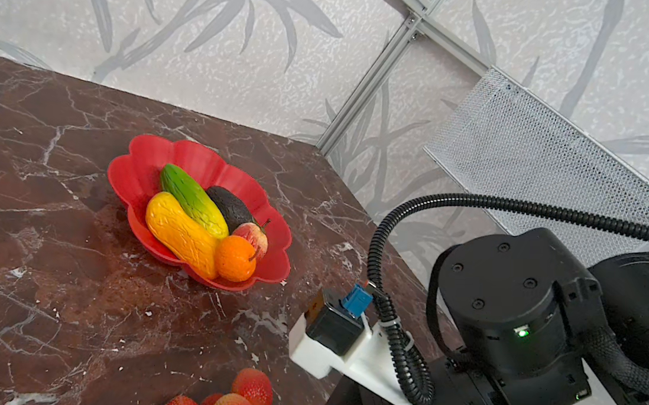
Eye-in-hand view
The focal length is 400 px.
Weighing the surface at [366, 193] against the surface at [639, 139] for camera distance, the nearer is the surface at [639, 139].
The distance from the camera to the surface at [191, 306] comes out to seventeen inches.
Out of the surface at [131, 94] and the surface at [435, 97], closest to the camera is the surface at [131, 94].
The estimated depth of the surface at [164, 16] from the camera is twenty-five inches.
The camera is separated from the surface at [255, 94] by thirty-four inches.
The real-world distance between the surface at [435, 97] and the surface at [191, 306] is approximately twenty-nine inches.
